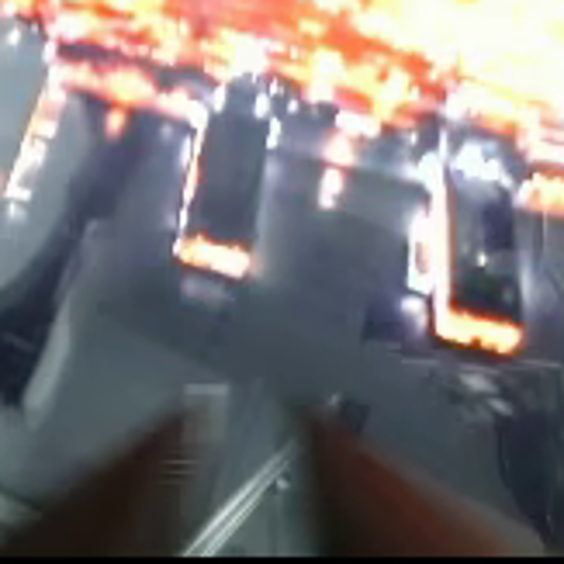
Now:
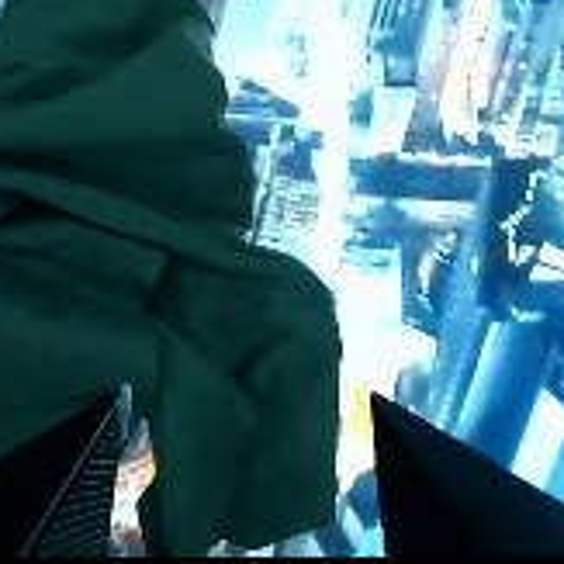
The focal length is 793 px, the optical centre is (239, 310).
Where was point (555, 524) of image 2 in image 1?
on the gripper
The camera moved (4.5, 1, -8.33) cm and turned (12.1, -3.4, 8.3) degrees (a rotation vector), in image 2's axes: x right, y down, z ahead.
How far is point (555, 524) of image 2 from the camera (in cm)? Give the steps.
In image 1: it moves with the camera, so can't triangulate
Depth by eye ≈ 12.6 cm
